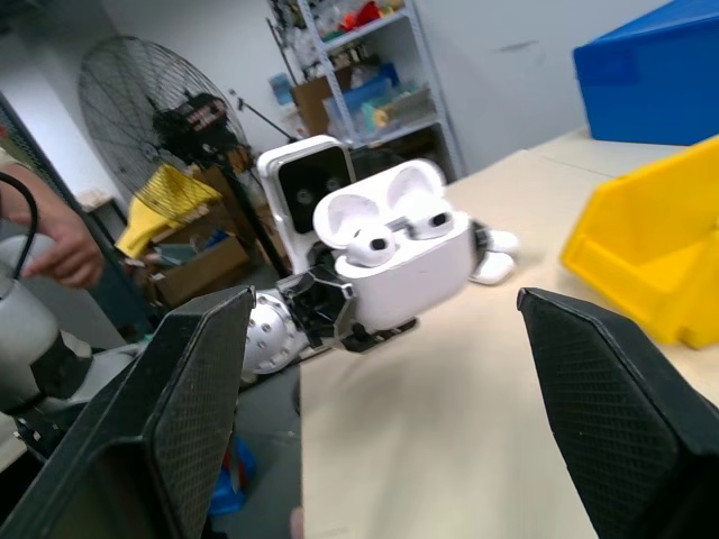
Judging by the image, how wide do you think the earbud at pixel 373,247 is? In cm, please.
2 cm
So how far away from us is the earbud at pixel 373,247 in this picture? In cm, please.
19 cm
